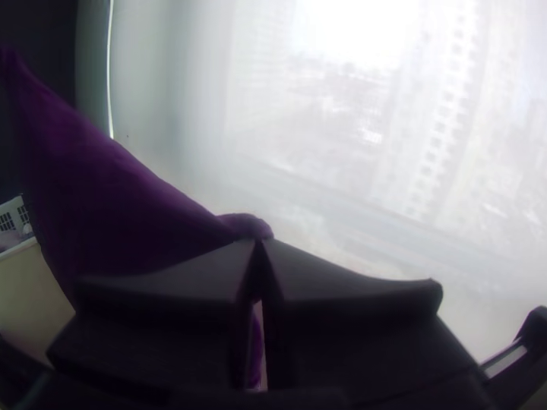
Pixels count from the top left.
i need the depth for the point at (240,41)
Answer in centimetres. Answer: 59 cm.
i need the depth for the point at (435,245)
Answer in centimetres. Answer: 61 cm.
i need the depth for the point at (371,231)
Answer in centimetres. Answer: 68 cm.
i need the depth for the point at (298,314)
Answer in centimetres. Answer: 4 cm.
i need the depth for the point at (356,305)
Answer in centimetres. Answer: 4 cm.
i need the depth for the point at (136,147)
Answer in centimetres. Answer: 97 cm.
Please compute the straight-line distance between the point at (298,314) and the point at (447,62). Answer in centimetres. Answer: 60 cm.
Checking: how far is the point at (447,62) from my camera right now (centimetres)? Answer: 40 cm.
